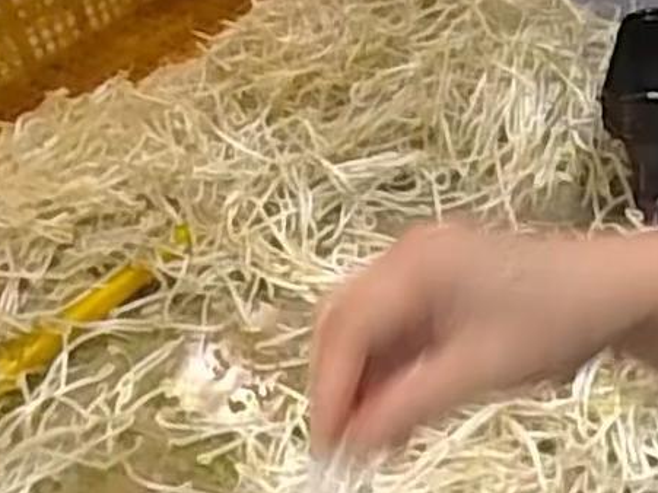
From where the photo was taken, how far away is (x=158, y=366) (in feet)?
2.07

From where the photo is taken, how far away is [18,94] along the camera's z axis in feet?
2.96

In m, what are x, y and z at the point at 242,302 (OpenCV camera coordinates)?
(-0.055, 0.035, 0.668)

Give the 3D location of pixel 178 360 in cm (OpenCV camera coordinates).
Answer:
(-9.1, 6.8, 63.6)

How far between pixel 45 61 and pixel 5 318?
0.36 metres

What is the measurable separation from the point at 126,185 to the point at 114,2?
14.22 inches

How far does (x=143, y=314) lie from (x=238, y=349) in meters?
0.07

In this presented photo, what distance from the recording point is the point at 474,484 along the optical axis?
1.660 ft

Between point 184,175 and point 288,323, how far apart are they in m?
0.13

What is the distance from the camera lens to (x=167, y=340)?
64.8cm

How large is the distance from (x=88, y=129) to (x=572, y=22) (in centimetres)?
37.1

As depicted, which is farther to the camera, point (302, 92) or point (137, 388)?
point (302, 92)

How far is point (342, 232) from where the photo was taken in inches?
27.11

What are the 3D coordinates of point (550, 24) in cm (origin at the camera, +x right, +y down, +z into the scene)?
(16.9, -16.9, 75.3)

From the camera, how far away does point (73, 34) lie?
3.070 feet

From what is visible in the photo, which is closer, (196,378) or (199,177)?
(196,378)

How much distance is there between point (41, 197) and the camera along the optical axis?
64.3cm

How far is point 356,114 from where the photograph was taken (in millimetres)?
716

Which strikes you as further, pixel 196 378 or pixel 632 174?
pixel 632 174

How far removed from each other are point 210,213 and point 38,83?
29.7 cm

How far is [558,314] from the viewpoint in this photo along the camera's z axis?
0.32 meters
